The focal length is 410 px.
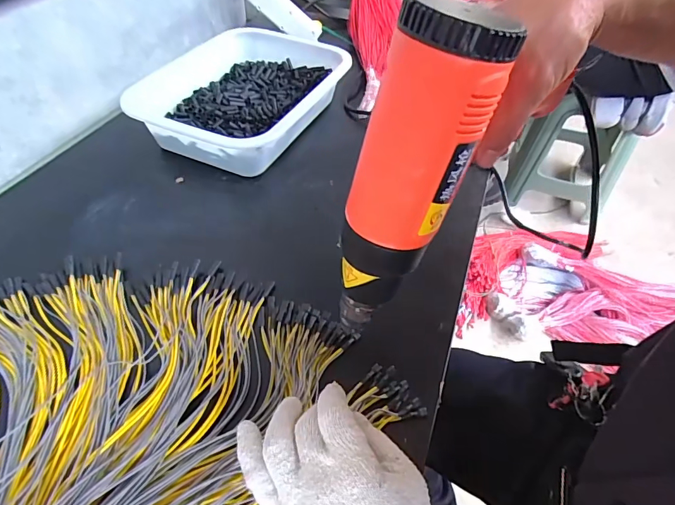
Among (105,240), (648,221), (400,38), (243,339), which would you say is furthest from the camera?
(648,221)

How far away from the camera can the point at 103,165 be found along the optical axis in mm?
623

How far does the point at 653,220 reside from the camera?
1531mm

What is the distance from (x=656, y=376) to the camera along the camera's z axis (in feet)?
0.86

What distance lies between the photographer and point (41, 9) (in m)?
0.58

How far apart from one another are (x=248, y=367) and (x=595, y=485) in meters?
0.29

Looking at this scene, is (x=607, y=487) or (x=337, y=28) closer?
(x=607, y=487)

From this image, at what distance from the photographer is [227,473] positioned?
32.1 centimetres

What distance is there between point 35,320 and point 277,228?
272mm

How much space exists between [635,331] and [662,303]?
17.9cm

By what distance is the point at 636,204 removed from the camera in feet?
5.25

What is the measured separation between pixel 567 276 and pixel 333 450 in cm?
125.5

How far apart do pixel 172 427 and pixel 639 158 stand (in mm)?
2148

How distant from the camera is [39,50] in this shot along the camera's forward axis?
59.8cm

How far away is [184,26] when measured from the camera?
33.61 inches

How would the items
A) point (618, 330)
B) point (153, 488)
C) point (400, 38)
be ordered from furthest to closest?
point (618, 330) > point (153, 488) > point (400, 38)

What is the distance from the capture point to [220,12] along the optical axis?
3.108ft

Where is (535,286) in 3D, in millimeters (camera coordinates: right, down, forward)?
(616, 106, 1287)

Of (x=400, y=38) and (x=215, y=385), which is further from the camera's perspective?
(x=215, y=385)

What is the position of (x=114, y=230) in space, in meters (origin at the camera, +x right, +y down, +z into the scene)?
(-0.271, -0.027, 0.502)

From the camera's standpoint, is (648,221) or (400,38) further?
(648,221)

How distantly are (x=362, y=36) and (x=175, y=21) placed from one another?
0.38 metres

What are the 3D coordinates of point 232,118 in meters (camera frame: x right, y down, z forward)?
(-0.162, -0.208, 0.639)
